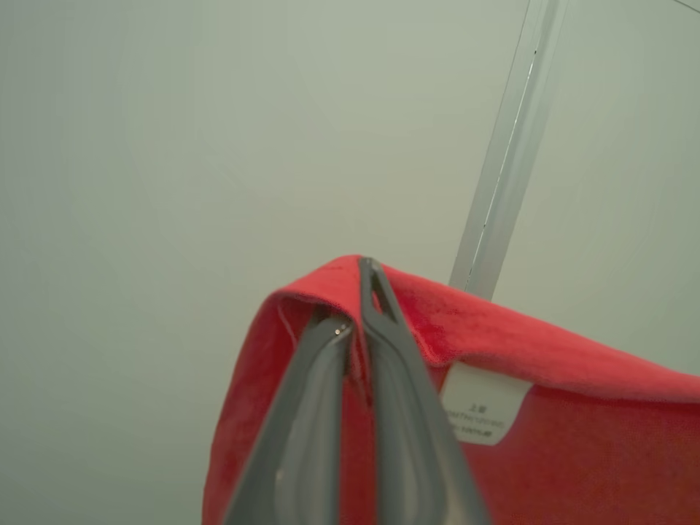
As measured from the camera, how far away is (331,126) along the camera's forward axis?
0.43m

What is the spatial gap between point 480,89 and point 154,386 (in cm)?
58.9

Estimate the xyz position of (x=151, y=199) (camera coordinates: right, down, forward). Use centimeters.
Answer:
(-23.2, -7.4, 40.3)

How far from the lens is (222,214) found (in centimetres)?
42.6

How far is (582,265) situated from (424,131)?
1.120 feet

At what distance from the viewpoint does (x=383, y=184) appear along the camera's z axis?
0.46 m

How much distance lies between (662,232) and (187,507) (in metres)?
0.87

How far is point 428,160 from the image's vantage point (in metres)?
0.47

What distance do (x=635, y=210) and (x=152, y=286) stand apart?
72.7cm

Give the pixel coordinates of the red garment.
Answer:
[602,438]

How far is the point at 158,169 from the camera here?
397 millimetres

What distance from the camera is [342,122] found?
432 mm

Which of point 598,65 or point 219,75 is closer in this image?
point 219,75

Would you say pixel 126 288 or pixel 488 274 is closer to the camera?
pixel 126 288

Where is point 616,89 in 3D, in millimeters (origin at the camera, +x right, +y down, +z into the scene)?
(395, -257, 511)

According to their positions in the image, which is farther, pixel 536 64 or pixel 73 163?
pixel 536 64

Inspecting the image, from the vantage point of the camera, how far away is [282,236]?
1.474 ft

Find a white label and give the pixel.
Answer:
[482, 405]

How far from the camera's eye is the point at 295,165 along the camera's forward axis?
43.1 cm
